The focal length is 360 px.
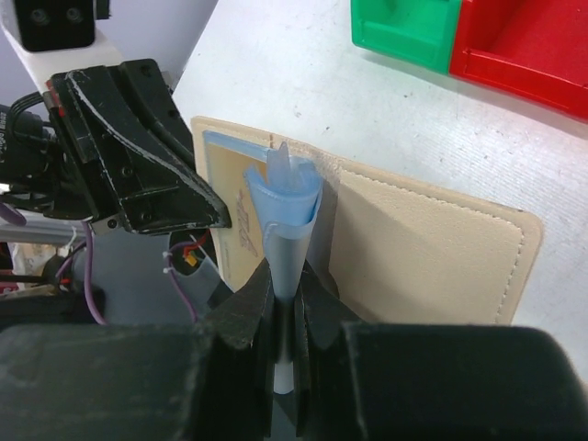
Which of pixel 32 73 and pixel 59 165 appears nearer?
pixel 32 73

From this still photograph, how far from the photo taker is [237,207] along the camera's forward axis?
6.92 inches

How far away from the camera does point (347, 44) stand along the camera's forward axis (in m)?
0.439

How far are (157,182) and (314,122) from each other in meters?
0.280

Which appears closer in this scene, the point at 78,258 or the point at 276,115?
the point at 276,115

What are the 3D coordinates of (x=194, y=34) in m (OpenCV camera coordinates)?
(-0.175, -0.331, 0.642)

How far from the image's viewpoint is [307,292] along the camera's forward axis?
101 millimetres

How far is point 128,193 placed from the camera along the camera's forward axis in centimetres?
22.1

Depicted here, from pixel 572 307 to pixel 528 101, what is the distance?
176 mm

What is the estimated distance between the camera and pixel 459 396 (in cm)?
3.0

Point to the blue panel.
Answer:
[285,197]

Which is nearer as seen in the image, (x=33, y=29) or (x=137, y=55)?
(x=33, y=29)

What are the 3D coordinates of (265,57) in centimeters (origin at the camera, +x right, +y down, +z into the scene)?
(-3.9, -23.4, 52.1)

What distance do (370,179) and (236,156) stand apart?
69 mm

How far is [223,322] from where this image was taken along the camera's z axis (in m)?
0.079

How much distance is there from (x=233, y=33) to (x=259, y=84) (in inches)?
4.75

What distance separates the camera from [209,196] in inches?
7.31

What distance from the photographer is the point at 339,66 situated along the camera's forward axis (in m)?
0.442
